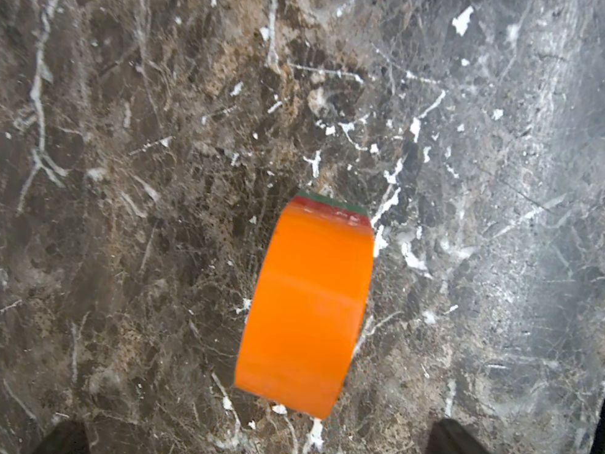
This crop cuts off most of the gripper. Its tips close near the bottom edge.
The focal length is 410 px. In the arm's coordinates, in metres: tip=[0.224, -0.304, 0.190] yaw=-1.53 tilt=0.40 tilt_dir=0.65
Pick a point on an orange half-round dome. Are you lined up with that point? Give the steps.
Orange half-round dome: at (302, 302)
Going straight down, the gripper lands at: (279, 378)
Error right in the image ≈ 0.006 m
Error up in the image ≈ 0.022 m
Image right, in the arm's axes = (cos(yaw), sin(yaw)) = (cos(-1.53), sin(-1.53)) = (0.041, -0.999)
Image up, in the arm's axes = (-sin(yaw), cos(yaw)) = (0.999, 0.041)
Move = error right × image right + error up × image up = 0.006 × (0.041, -0.999) + 0.022 × (0.999, 0.041) = (0.022, -0.005) m
Target = tip + move = (0.224, -0.304) + (0.022, -0.005) = (0.246, -0.309) m
Distance to move = √(0.022² + (-0.005)²) = 0.023 m
Lined up (within 0.02 m)? 0.023 ≥ 0.02, so no
